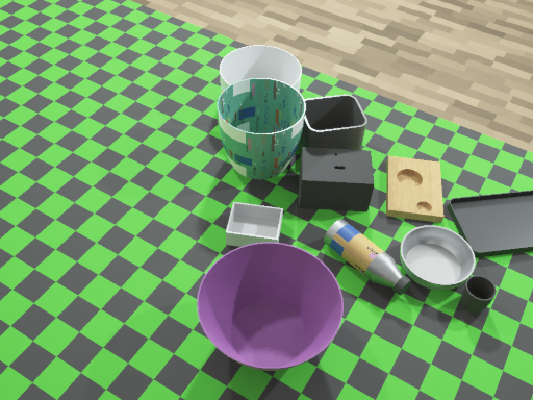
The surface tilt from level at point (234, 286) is 63°.
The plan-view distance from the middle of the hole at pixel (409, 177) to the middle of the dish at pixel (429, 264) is 7.5 inches.
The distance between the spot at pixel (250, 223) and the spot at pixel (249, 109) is 9.7 inches.
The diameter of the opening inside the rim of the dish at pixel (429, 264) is 4.6 inches.
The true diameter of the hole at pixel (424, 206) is 1.1 inches.
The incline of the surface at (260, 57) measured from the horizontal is 88°.
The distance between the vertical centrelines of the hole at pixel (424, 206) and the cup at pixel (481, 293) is 7.8 inches.
